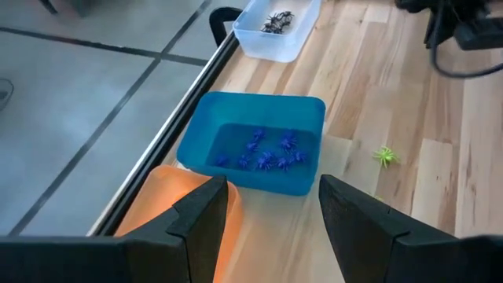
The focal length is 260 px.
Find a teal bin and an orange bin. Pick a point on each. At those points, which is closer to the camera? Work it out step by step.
Teal bin: at (252, 140), depth ≈ 40.3 cm
Orange bin: at (171, 181), depth ≈ 34.8 cm
Depths: 34.8 < 40.3
Answer: orange bin
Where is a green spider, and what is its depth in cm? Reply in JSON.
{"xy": [387, 156], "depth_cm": 34.8}
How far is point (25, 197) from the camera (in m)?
1.567
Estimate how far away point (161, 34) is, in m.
2.297
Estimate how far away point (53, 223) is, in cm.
142.1
